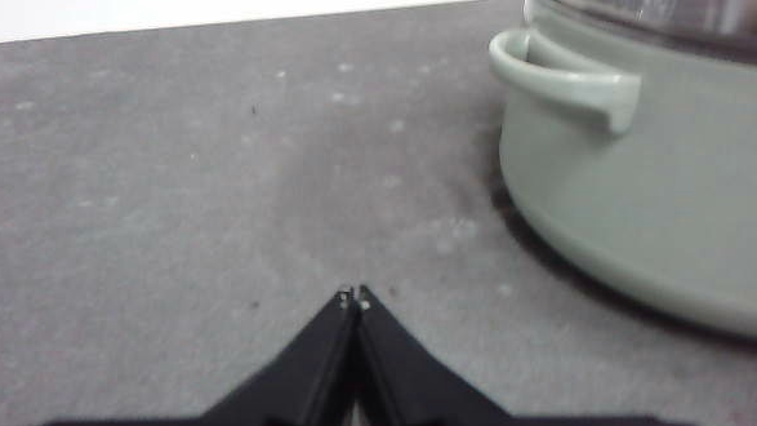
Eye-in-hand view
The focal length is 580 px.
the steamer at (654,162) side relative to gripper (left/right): right
